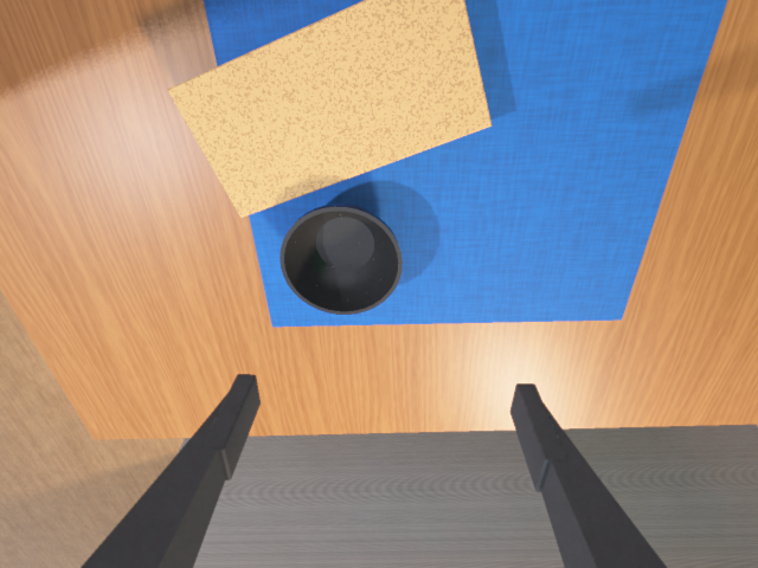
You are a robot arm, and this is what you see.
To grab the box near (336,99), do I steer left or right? Left
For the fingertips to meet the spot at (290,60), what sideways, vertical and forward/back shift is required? Left: 5.9 centimeters, up: 8.3 centimeters and forward: 18.2 centimeters
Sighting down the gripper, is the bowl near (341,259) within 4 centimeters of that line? No
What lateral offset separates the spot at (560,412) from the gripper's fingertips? Right: 17.9 centimeters
